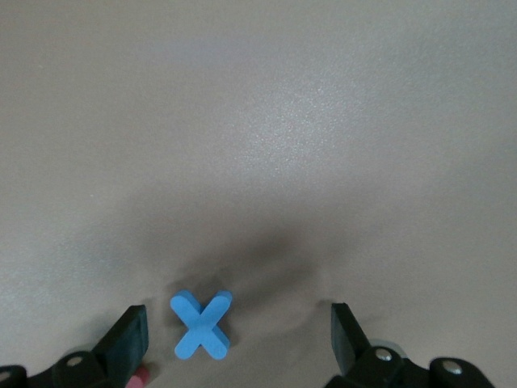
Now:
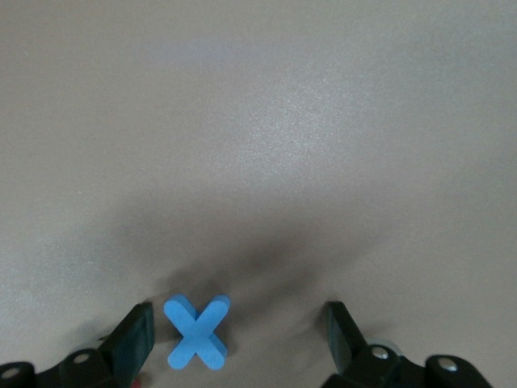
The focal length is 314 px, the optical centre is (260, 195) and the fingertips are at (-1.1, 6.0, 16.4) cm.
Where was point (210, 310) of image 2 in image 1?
[213, 304]
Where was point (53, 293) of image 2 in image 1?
[68, 289]
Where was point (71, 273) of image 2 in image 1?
[84, 271]
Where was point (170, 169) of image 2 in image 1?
[175, 173]
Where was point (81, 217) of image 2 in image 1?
[93, 219]
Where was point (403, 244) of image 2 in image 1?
[393, 243]
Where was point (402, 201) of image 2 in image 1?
[392, 203]
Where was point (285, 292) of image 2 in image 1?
[284, 287]
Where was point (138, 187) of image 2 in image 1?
[146, 190]
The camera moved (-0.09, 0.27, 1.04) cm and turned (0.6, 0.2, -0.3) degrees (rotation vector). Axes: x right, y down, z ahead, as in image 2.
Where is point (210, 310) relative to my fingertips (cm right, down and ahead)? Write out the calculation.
Same point in image 1: (213, 304)
Lens distortion: small
Without the rotation = (213, 304) rotated by (-0.6, -0.2, 0.3) degrees = (211, 308)
Parallax in y = 308 − 310 = -2 px, too small to triangulate
Depth by eye ≈ 13.8 cm
Right of the camera = (x − centre x) × depth ÷ focal length = (210 − 260) × 13.8 ÷ 314 = -2.2 cm
Down from the camera = (y − centre y) × depth ÷ focal length = (310 − 195) × 13.8 ÷ 314 = 5.1 cm
Offset = (right, down, depth) − fingertips = (-2.2, 5.1, 13.8) − (-1.1, 6.0, 16.4) = (-1.1, -0.9, -2.6) cm
Between the fingers? maybe
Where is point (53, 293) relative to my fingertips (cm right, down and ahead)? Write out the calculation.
Same point in image 1: (68, 289)
Lens distortion: small
Without the rotation = (68, 289) rotated by (-0.6, -0.2, 0.3) degrees = (65, 292)
Parallax in x = 65 − 53 = 12 px
Pixels from centre = 65 − 260 = -195 px
Depth = (focal length × move right − pixels from centre × move ahead) ÷ parallax = (314 × (-0.09) − (-195) × 1.04) ÷ 12 = (-28.26 − (-202.8)) ÷ 12 = 174.54 ÷ 12 = 14.5 cm
Right of the camera = (x − centre x) × depth ÷ focal length = (53 − 260) × 14.5 ÷ 314 = -9.6 cm
Down from the camera = (y − centre y) × depth ÷ focal length = (293 − 195) × 14.5 ÷ 314 = 4.5 cm
Offset = (right, down, depth) − fingertips = (-9.6, 4.5, 14.5) − (-1.1, 6.0, 16.4) = (-8.5, -1.5, -1.9) cm
Between the fingers? no
